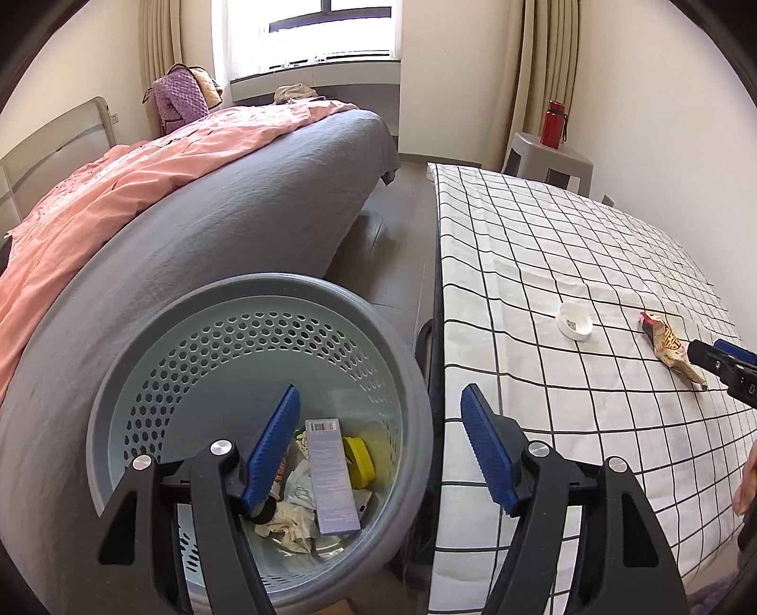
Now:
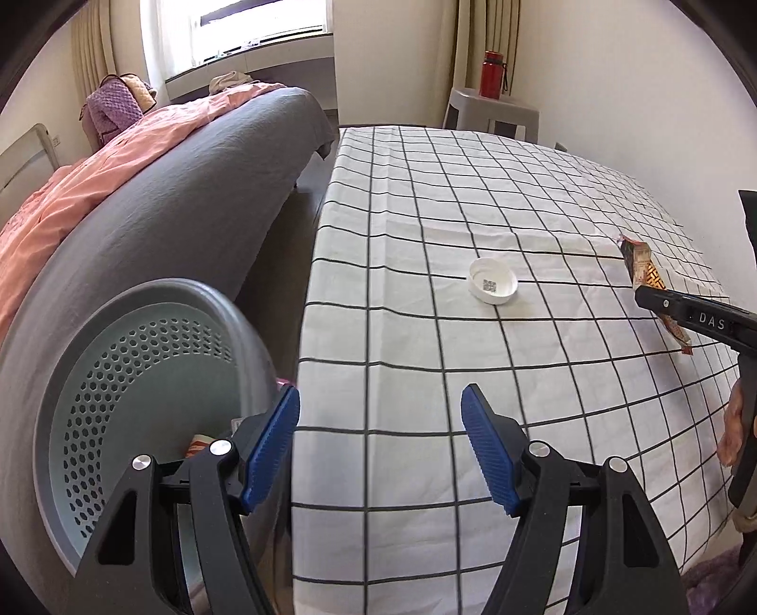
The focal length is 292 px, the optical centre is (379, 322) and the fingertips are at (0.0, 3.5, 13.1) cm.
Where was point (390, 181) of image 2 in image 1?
[487, 224]
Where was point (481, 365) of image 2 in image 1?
[569, 384]
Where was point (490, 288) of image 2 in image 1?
[572, 327]
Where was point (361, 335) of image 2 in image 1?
[491, 351]
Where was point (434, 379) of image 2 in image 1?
[540, 391]
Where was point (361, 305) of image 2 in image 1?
[488, 327]
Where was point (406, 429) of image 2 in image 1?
[525, 425]
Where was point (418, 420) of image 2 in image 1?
[532, 419]
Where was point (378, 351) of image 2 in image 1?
[505, 365]
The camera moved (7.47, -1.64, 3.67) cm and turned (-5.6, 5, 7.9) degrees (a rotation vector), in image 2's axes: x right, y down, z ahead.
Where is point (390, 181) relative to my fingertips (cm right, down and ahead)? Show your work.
Match in image 1: (487, 224)
Lens distortion: too large to triangulate
Depth by eye ≈ 29.6 cm
Right of the camera ≈ 1.1 cm
Down from the camera ≈ -15.6 cm
Offset = (right, down, depth) - fingertips = (1.1, -15.6, 29.6) - (0.0, 3.5, 13.1) = (1.1, -19.1, 16.5) cm
Would closing now pinch that exact spot? no
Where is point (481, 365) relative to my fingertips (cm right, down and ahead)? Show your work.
Match in image 1: (569, 384)
Lens distortion: too large to triangulate
Depth by eye ≈ 17.1 cm
Right of the camera ≈ 6.3 cm
Down from the camera ≈ 2.6 cm
Offset = (right, down, depth) - fingertips = (6.3, 2.6, 17.1) - (0.0, 3.5, 13.1) = (6.3, -0.9, 4.0) cm
Would closing now pinch that exact spot? no
